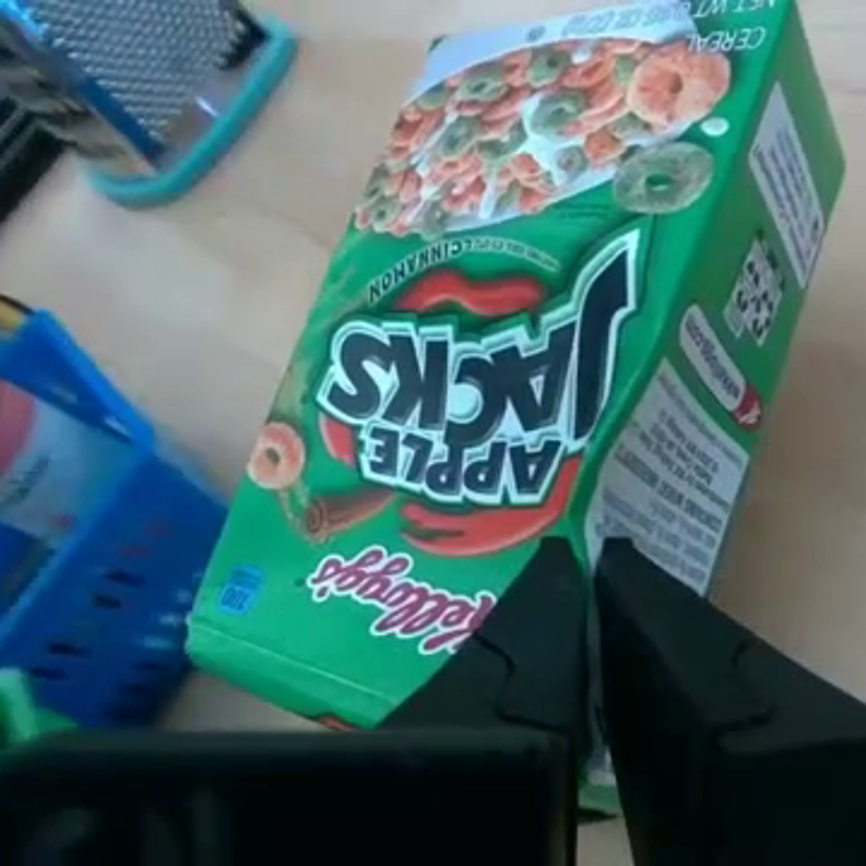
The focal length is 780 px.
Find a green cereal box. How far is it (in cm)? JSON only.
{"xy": [535, 369], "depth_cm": 11.3}
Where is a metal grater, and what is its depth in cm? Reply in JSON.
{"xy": [119, 68], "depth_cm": 34.3}
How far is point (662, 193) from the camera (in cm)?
11.5
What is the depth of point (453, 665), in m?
0.067
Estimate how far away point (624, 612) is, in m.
0.081
